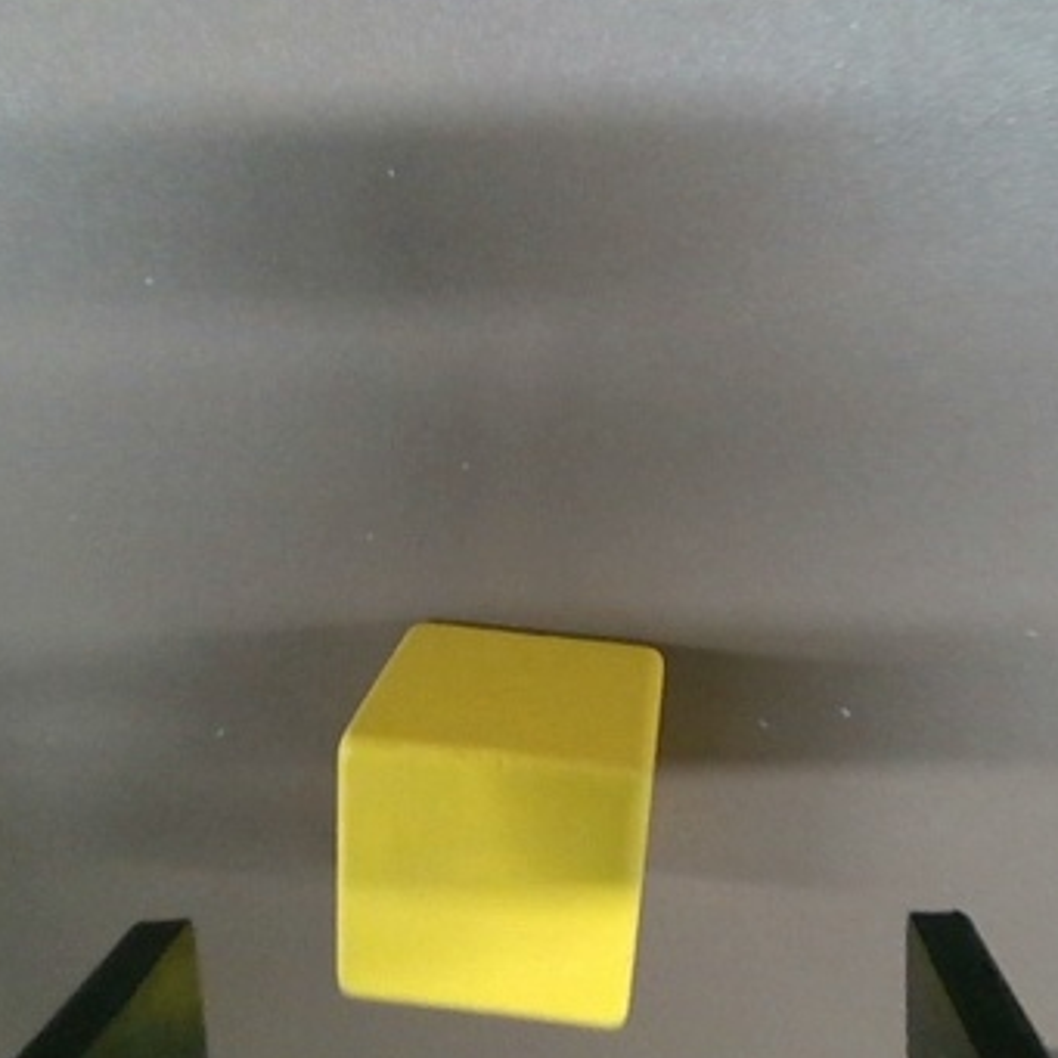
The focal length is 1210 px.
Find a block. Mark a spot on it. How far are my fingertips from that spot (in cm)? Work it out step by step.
Where the fingertips would meet: at (555, 941), depth ≈ 16.4 cm
Block: at (497, 823), depth ≈ 19.6 cm
Forward = object depth - fingertip depth = 19.6 - 16.4 = 3.2 cm
Right of the fingertips ≈ -1.2 cm
Down from the fingertips ≈ -0.8 cm
Total distance = √(forward² + right² + down²) = √(3.2² + (-1.2)² + (-0.8)²) = 3.5 cm
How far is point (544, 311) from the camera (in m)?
0.217
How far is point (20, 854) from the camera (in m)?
0.257
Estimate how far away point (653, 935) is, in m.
0.253
